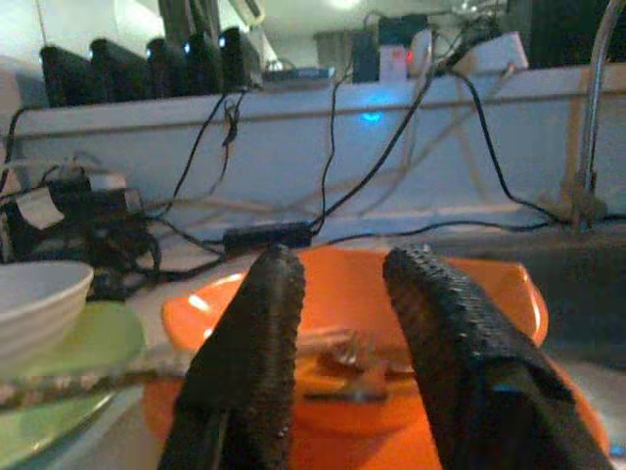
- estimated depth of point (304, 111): 563 millimeters
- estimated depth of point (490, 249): 514 millimeters
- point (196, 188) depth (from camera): 610 millimeters
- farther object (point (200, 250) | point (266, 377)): point (200, 250)
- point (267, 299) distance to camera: 75 millimeters
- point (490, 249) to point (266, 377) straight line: 512 millimeters
